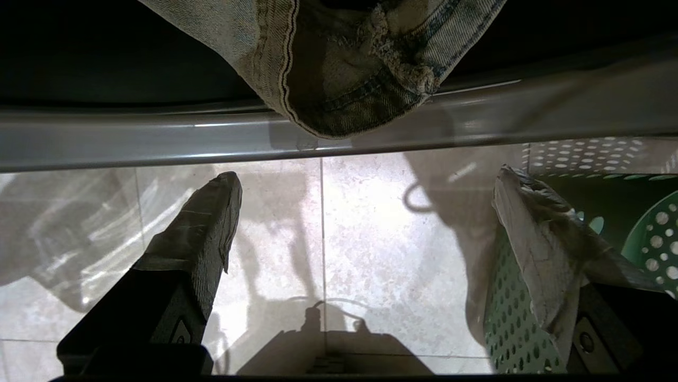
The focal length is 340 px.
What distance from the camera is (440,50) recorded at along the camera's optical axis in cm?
13.7

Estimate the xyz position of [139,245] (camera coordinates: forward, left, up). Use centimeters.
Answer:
(63.8, 37.8, -9.9)

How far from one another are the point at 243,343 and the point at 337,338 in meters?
0.180

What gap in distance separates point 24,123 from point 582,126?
0.349m

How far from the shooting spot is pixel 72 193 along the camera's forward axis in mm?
629

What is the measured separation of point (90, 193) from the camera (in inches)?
24.62

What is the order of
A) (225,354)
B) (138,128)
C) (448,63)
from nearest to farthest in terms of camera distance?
(448,63)
(138,128)
(225,354)

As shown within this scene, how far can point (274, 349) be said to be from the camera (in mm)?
643

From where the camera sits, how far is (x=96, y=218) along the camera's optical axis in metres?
0.634

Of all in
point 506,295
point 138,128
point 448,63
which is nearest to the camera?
point 448,63

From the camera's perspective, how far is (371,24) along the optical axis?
0.477 ft

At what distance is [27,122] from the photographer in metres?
0.221

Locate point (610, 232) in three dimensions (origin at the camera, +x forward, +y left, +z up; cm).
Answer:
(27.6, -22.0, -3.2)

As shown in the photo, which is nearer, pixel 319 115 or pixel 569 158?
pixel 319 115

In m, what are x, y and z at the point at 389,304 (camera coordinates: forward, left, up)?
(0.605, -0.086, -0.197)

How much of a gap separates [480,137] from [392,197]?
34.6 centimetres

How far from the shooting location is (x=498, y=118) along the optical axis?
21.8 centimetres

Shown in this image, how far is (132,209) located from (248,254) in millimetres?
229

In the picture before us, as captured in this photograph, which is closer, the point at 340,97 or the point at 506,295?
the point at 340,97

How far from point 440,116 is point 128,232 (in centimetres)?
62.4

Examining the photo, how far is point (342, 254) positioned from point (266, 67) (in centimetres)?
49.3

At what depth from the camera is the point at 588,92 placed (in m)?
0.183

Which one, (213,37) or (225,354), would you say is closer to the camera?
(213,37)
